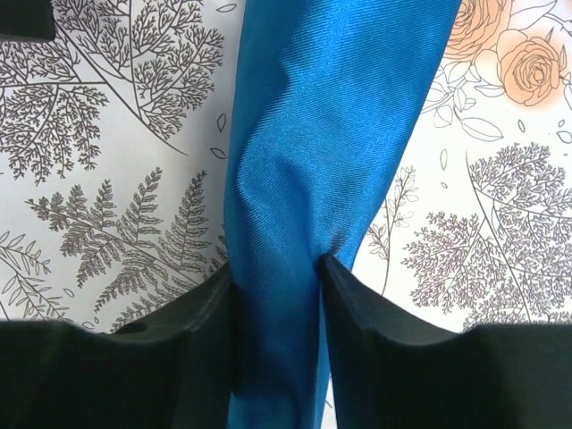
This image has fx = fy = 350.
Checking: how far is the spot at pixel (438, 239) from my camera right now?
16.0 centimetres
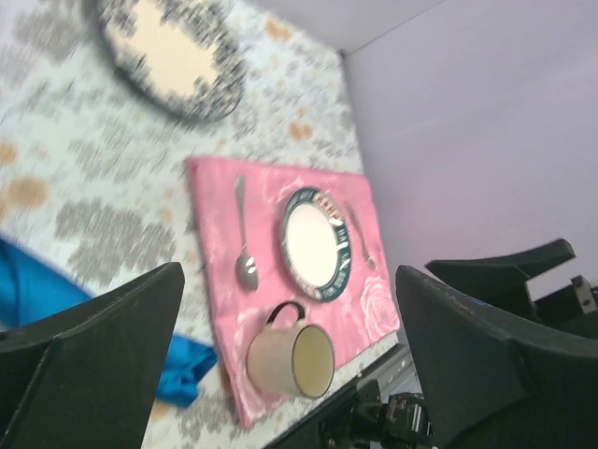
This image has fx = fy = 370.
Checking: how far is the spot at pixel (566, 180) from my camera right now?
66.7 centimetres
